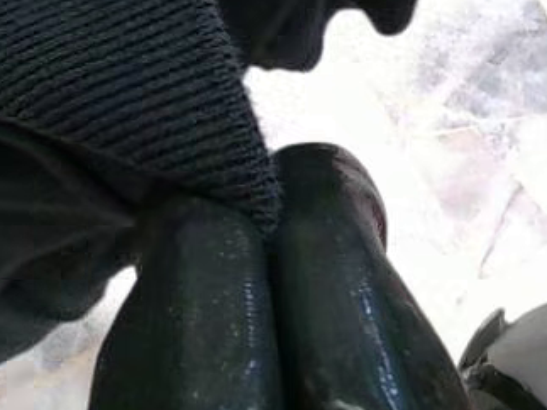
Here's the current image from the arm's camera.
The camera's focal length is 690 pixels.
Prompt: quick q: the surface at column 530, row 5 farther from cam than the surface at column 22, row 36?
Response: yes

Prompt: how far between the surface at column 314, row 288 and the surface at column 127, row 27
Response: 35 mm

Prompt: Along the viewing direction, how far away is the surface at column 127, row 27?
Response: 74 mm

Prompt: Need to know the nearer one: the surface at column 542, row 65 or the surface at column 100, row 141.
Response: the surface at column 100, row 141

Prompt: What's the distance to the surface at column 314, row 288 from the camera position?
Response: 65 mm

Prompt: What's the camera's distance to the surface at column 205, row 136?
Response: 74 mm

